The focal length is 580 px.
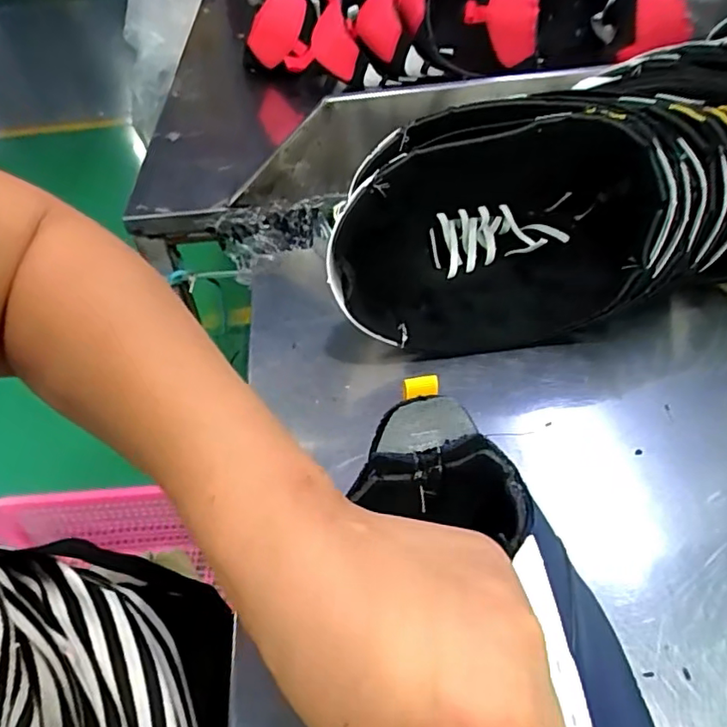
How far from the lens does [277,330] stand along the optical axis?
1.450 ft

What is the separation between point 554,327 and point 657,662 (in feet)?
1.178

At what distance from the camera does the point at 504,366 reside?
0.415m

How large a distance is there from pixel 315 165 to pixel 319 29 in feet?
1.004

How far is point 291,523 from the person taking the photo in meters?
0.178

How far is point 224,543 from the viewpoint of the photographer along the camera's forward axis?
0.177 m

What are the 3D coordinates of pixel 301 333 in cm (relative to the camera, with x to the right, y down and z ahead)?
(-4.8, -2.3, 44.2)

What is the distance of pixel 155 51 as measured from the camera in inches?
70.25

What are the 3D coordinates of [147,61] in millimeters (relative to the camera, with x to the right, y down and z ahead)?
(-706, -987, 1884)

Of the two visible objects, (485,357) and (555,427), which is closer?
(485,357)

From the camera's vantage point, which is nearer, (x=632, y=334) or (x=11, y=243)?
(x=11, y=243)

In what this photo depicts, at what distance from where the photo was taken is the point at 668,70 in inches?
16.16

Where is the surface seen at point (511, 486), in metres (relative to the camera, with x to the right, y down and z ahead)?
(0.066, 0.055, 0.258)

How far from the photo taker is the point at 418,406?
266 millimetres

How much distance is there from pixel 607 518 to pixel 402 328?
0.306 metres

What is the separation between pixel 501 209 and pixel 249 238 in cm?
25.7

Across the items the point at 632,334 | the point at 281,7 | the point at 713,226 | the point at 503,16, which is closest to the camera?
the point at 713,226

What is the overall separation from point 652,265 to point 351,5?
575 millimetres

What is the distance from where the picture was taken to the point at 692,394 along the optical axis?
0.514m

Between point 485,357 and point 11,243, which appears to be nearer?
point 11,243

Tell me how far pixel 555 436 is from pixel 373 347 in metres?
0.211

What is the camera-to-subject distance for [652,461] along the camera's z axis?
545 millimetres

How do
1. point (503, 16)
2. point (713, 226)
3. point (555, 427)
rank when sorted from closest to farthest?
point (713, 226) < point (555, 427) < point (503, 16)
